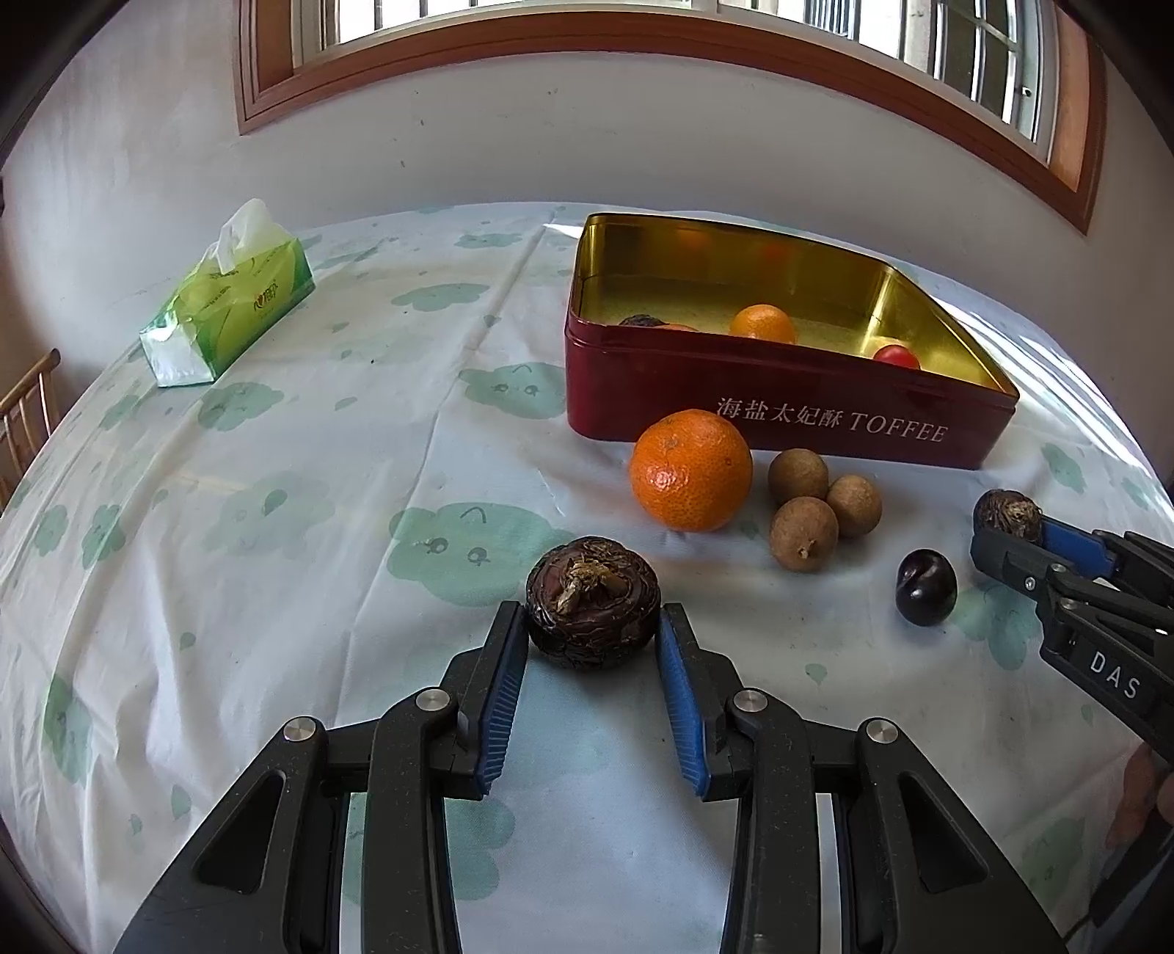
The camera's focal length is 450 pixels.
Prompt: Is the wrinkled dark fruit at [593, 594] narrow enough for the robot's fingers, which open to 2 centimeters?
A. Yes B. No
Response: B

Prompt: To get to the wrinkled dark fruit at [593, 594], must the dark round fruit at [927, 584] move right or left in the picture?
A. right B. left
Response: B

